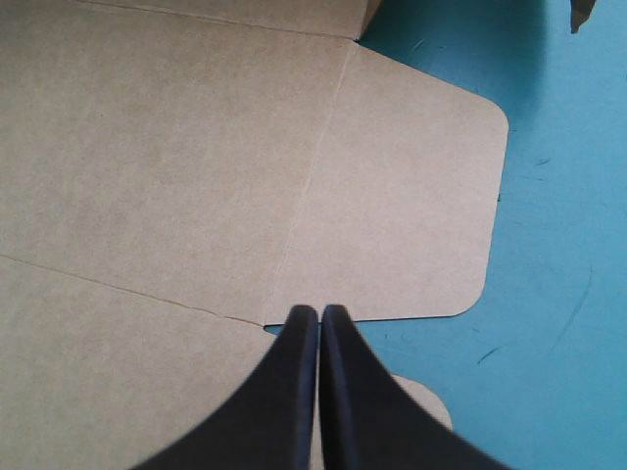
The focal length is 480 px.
- So how far away from us is the spot at pixel (x=613, y=190) in this picture?
A: 31.0 cm
B: 21.8 cm
- B: 21.8 cm
- From the camera's point of view, which is nearer: the spot at pixel (x=277, y=437) or the spot at pixel (x=612, y=202)?
A: the spot at pixel (x=612, y=202)
B: the spot at pixel (x=277, y=437)
- B: the spot at pixel (x=277, y=437)
- Is the distance from the camera to the spot at pixel (x=281, y=174) smaller than the distance from the camera to the spot at pixel (x=166, y=437)?
A: Yes
B: No
- B: No
- I need to know if the spot at pixel (x=409, y=317) is closer than 10 cm to the camera.
A: Yes
B: No
- B: No
